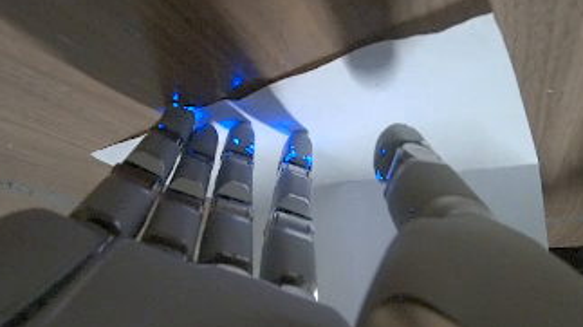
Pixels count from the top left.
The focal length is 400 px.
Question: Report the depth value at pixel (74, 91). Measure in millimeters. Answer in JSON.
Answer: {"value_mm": 128}

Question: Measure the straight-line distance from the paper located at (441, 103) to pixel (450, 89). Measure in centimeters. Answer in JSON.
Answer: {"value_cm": 0.9}

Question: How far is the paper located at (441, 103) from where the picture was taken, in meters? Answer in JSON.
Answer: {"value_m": 0.147}

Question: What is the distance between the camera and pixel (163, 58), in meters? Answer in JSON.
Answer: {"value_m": 0.117}

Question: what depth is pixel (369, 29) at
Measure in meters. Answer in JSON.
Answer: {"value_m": 0.112}

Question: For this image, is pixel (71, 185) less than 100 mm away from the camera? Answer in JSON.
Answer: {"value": false}

